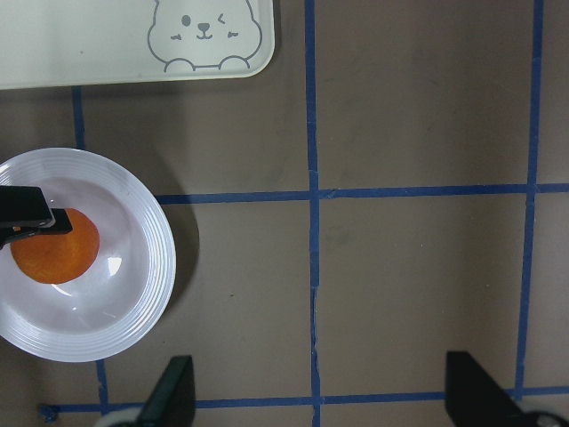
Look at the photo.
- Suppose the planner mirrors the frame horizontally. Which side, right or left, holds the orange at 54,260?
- right
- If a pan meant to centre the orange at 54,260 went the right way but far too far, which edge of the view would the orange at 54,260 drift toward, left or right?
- right
